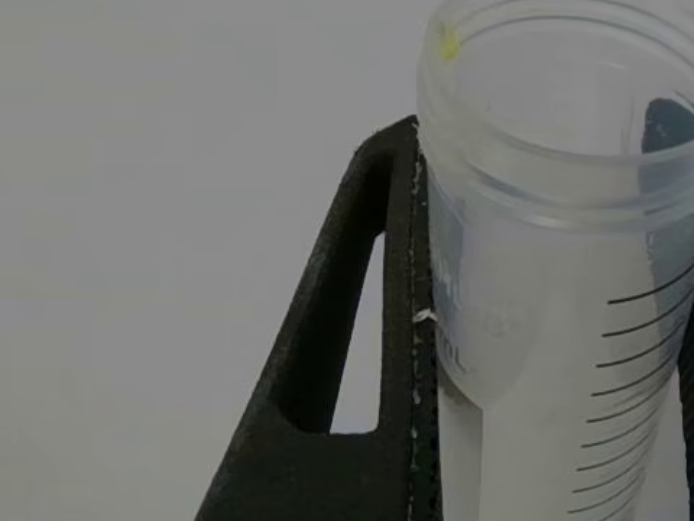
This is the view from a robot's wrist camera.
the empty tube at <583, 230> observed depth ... 5.0 in
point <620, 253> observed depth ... 5.2 in
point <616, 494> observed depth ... 7.0 in
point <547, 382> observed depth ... 5.9 in
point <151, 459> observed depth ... 14.1 in
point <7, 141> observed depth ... 11.2 in
